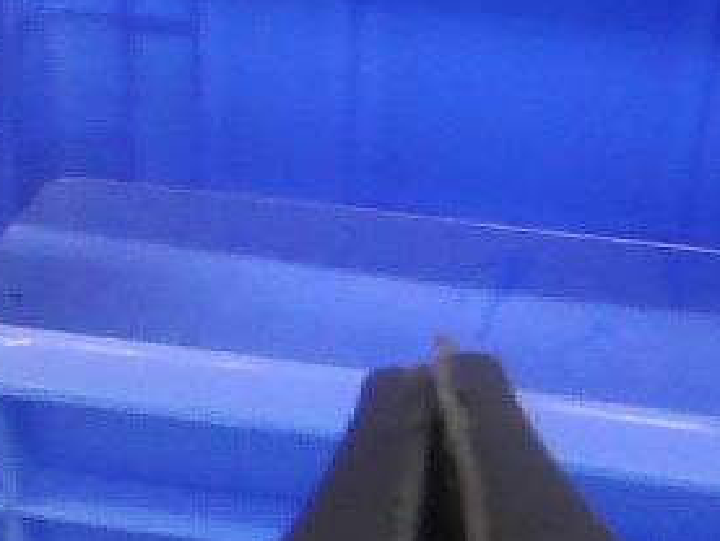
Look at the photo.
Depth reading at the surface at column 495, row 271? (in cm) Leave out the unit.
50.3
The surface at column 510, row 427: more than 19 cm from the lens or not? Answer yes or no.
No.
At what distance from the camera does the surface at column 437, row 107 appear? (in cm) Leave out the unit.
50.4
What is the distance between the camera and the surface at column 562, row 35? (in cm) Leave out the unit.
47.8
Does the surface at column 308, row 422 fall at a range of less than 10 cm from the camera? Answer yes or no.
No.
Distance between the surface at column 495, row 271 and the surface at column 76, row 425 please
(in cm) Leave out the unit.
31.4
